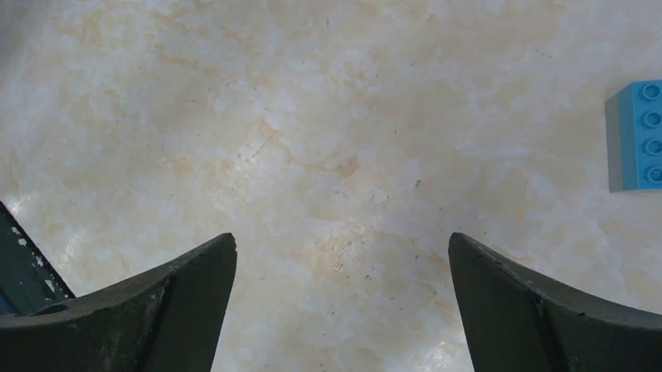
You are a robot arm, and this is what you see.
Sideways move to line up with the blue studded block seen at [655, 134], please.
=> Looks like 179 mm to the right.
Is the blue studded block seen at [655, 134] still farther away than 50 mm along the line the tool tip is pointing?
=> yes
